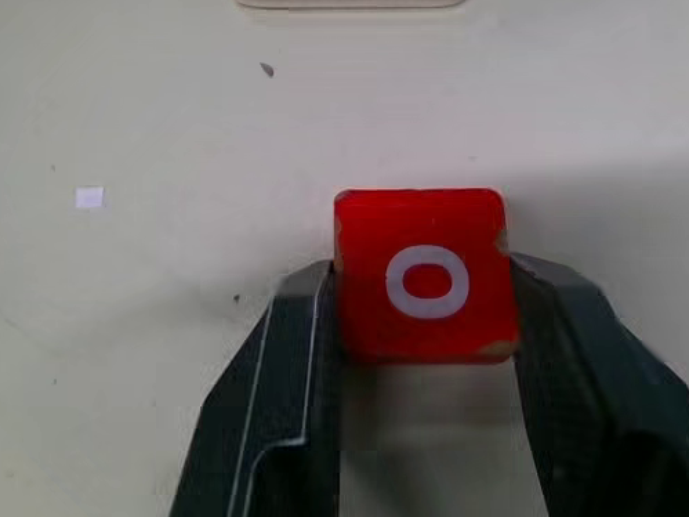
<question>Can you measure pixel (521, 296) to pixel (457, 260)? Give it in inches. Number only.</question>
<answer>0.5</answer>
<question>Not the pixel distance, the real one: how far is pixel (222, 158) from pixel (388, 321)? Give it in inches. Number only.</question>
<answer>2.1</answer>
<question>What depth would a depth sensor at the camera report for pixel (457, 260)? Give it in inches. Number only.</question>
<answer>3.7</answer>
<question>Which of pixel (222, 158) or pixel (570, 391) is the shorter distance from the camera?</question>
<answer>pixel (570, 391)</answer>
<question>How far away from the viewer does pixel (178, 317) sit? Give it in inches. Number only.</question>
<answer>4.2</answer>
